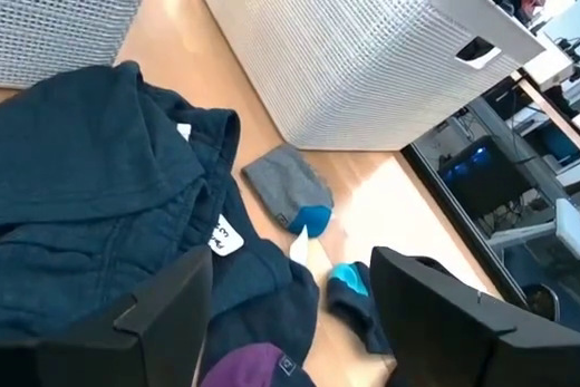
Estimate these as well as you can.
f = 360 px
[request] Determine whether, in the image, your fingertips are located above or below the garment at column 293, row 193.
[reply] below
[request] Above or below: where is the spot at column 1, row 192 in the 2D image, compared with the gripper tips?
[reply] above
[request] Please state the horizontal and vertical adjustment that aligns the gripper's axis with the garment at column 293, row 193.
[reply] 1.8cm to the right / 6.5cm down
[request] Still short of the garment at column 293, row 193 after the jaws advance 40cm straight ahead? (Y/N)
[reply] N
